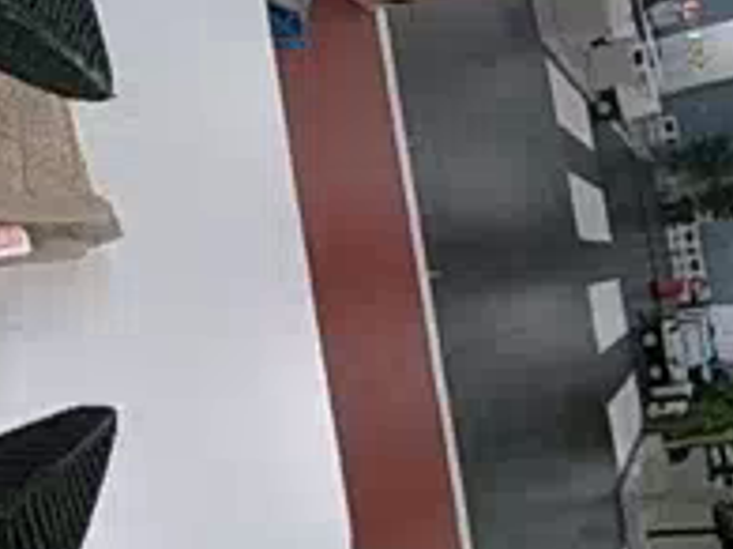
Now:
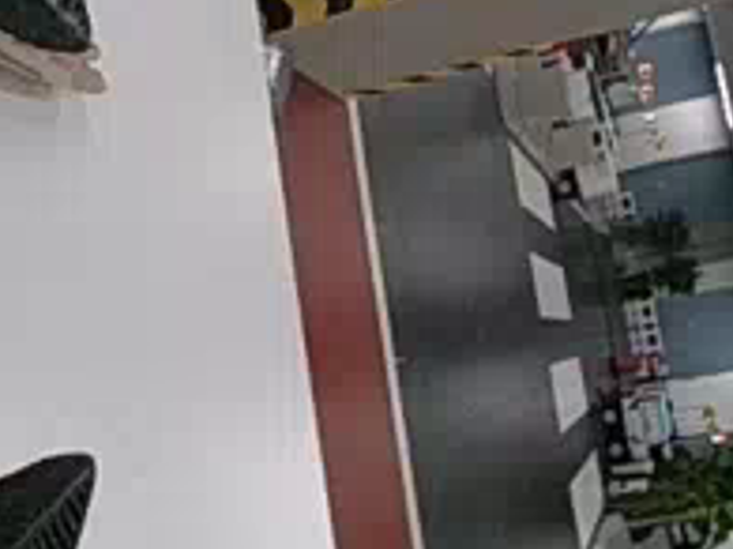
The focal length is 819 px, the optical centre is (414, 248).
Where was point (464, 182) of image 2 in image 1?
[499, 101]
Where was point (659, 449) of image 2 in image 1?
[698, 371]
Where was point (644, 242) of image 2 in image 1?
[688, 167]
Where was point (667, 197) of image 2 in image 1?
[712, 121]
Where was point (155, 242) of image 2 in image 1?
[114, 39]
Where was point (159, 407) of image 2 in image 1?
[120, 204]
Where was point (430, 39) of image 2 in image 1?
out of view
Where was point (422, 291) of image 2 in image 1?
[456, 211]
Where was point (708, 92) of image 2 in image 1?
out of view
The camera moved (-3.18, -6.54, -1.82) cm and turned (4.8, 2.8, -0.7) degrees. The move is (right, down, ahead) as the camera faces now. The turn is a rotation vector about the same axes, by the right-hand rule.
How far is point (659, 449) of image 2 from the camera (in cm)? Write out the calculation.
Same point in image 1: (698, 371)
Lens distortion: small
With the camera's turn undone = (698, 371) rotated by (-4.8, -2.8, 0.7) degrees = (656, 443)
Parallax in y = 443 - 449 = -6 px, too small to triangulate
Estimated depth ≈ 927.9 cm
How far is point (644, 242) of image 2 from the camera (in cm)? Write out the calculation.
Same point in image 1: (688, 167)
Lens distortion: small
With the camera's turn undone = (688, 167) rotated by (-4.8, -2.8, 0.7) degrees = (644, 240)
Parallax in y = 240 - 242 = -2 px, too small to triangulate
Estimated depth ≈ 1166.5 cm
